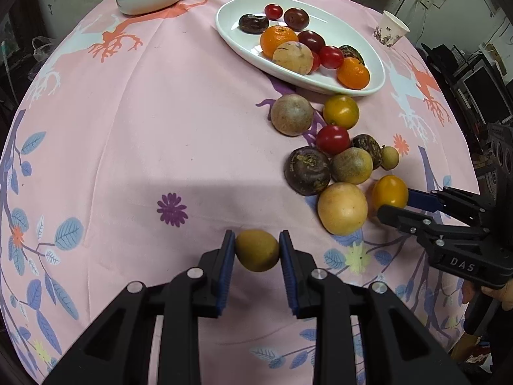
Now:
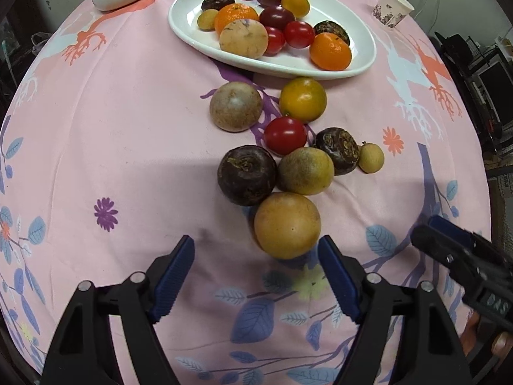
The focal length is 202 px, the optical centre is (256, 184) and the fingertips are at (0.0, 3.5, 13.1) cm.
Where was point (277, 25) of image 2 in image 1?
[313, 48]
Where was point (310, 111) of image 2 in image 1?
[349, 121]
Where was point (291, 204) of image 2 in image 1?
[350, 189]
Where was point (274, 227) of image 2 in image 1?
[339, 207]
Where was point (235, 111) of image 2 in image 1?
[299, 118]
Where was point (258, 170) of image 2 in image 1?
[322, 165]
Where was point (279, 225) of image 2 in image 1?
[343, 206]
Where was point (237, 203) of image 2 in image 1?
[304, 193]
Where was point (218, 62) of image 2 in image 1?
[269, 76]
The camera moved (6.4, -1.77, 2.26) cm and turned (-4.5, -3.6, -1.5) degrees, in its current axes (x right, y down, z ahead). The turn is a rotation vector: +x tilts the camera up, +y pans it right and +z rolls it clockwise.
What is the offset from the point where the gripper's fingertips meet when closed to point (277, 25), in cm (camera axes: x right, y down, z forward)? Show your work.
Match in image 1: (313, 48)
Lens distortion: too large to triangulate
Depth by eye ≈ 15.6 cm
Right of the camera ≈ 2.1 cm
Down from the camera ≈ -15.9 cm
Offset = (right, down, depth) − fingertips = (2.1, -15.9, 15.6) − (0.0, 3.5, 13.1) = (2.1, -19.4, 2.5) cm
Between the fingers? no
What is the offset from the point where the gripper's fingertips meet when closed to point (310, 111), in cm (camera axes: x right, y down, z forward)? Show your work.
Match in image 1: (349, 121)
Lens distortion: too large to triangulate
Depth by eye ≈ 14.3 cm
Right of the camera ≈ 4.2 cm
Down from the camera ≈ -5.5 cm
Offset = (right, down, depth) − fingertips = (4.2, -5.5, 14.3) − (0.0, 3.5, 13.1) = (4.2, -9.0, 1.2) cm
Between the fingers? no
